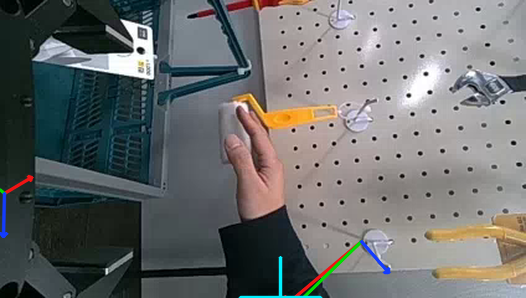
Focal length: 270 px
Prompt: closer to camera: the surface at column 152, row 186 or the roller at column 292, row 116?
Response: the surface at column 152, row 186

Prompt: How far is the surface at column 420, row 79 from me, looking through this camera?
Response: about 39.0 cm

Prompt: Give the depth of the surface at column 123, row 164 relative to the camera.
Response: about 33.2 cm

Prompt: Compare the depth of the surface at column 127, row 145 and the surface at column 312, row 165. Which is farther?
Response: the surface at column 312, row 165

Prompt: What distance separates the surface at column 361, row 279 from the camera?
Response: about 38.5 cm

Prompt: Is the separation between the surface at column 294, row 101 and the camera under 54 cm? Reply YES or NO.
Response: YES

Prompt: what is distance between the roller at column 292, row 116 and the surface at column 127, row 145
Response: about 20.9 cm

